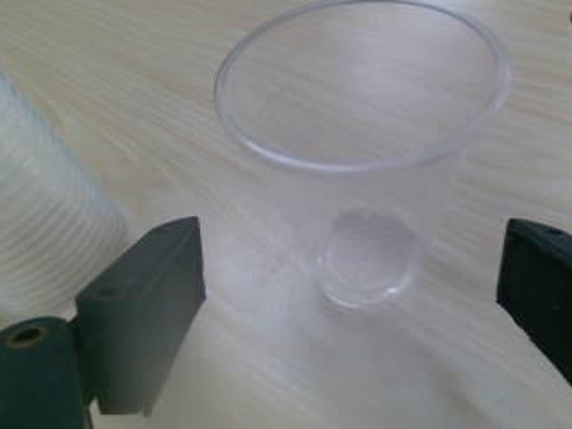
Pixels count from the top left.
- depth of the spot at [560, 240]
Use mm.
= 79
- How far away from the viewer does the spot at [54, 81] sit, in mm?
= 302
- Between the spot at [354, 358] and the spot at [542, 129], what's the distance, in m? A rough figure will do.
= 0.15
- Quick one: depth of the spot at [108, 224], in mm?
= 178
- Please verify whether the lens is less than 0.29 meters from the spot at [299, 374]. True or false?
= True
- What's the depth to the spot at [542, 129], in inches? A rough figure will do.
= 7
